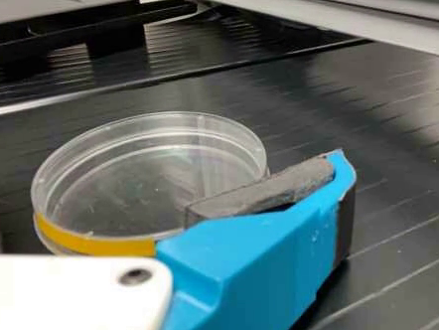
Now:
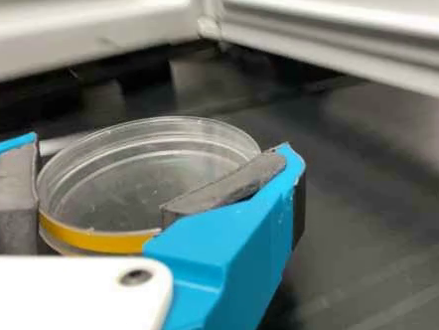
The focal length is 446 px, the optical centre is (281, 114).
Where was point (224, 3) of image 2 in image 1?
out of view
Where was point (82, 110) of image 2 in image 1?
[46, 72]
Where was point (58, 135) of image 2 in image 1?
[11, 99]
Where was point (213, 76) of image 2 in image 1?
[188, 38]
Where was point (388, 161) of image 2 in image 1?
[376, 126]
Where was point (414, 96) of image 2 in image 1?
[404, 59]
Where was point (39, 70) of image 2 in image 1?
out of view
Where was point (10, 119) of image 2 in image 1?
out of view
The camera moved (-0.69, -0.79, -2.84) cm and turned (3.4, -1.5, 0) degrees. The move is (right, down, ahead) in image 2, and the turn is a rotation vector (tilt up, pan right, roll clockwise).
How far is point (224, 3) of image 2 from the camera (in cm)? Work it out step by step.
Same point in image 1: out of view, so can't triangulate
Estimated depth ≈ 43.3 cm
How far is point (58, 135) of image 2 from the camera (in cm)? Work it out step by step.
Same point in image 1: (11, 99)
Lens distortion: small
Without the rotation = (11, 99) rotated by (-3.4, 1.5, 0) degrees = (27, 126)
Disparity in x = 27 − 58 = -31 px
Pixels from centre = 27 − 281 = -254 px
Depth = (focal length × move right − pixels from centre × move ahead) ÷ disparity = (446 × (-0.69) − (-254) × (-2.84)) ÷ (-31) = (-307.74 − 721.36) ÷ (-31) = -1029.1 ÷ (-31) = 33.2 cm
